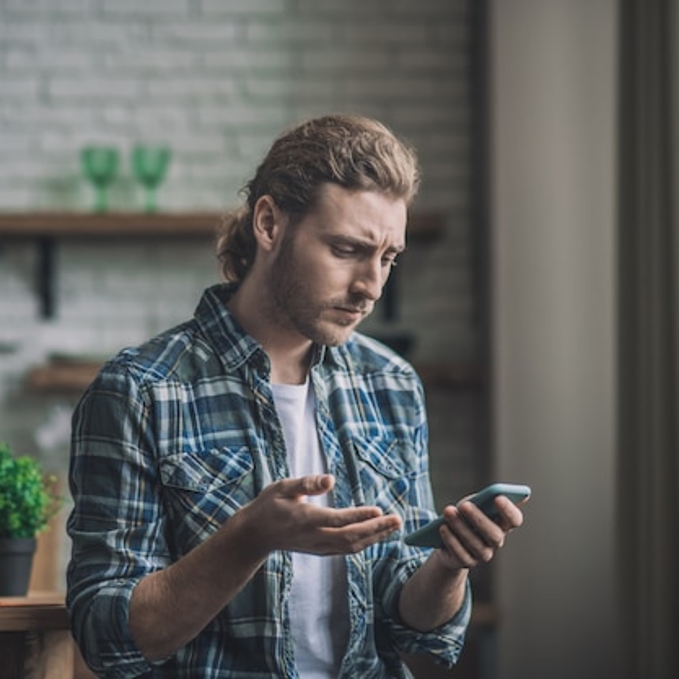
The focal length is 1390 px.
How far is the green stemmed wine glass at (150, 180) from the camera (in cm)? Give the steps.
Endpoints: (152, 146), (148, 211)
Real span ≈ 20.8 cm
Apparent span = √((152 − 148)² + (211 − 146)²) = 65 px
Depth = focal length × real span ÷ apparent span = 1390 × 20.8 ÷ 65 = 444.8 cm
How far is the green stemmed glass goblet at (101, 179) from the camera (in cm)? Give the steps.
Endpoints: (99, 146), (99, 211)
Real span ≈ 20.9 cm
Apparent span = 211 − 146 = 65 px
Depth = focal length × real span ÷ apparent span = 1390 × 20.9 ÷ 65 = 446.9 cm
